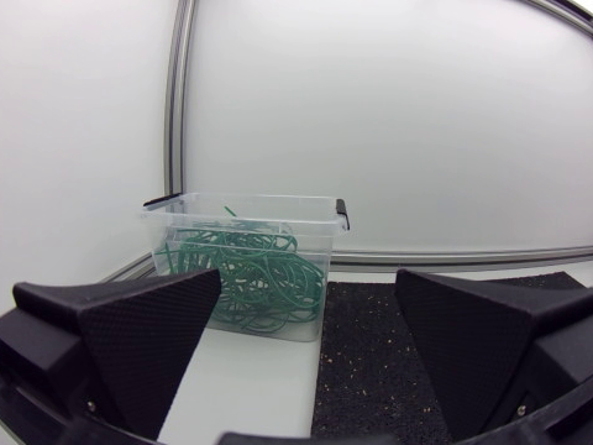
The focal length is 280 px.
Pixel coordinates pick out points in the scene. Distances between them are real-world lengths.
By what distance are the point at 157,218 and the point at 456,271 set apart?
610mm

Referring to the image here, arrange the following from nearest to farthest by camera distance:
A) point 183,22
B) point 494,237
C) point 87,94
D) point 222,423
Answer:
1. point 222,423
2. point 87,94
3. point 183,22
4. point 494,237

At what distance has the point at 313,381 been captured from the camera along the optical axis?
28.5cm

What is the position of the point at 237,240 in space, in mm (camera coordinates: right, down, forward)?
(-68, 21, 322)

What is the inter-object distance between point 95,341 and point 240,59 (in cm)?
67.3

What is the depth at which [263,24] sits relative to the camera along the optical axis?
0.543 m

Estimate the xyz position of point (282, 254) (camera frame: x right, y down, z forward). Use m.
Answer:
(-0.016, 0.036, 0.320)

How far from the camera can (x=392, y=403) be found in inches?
9.07

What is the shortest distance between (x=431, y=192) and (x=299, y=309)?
428mm

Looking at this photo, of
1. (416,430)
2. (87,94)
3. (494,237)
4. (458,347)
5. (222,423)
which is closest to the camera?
(458,347)

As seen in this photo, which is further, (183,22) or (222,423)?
(183,22)

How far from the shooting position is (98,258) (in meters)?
0.405

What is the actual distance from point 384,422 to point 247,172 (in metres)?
0.559

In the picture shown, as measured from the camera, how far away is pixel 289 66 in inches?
22.18

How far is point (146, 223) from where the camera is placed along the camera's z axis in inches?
13.34

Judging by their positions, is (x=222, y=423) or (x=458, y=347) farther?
(x=222, y=423)

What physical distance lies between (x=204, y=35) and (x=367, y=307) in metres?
0.714

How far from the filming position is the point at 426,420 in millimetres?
199

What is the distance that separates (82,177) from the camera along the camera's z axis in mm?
357

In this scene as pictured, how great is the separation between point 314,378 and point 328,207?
0.276 metres

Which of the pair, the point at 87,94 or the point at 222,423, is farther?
the point at 87,94

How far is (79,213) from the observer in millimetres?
358

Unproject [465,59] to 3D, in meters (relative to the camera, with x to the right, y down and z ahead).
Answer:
(0.403, -0.383, 0.498)
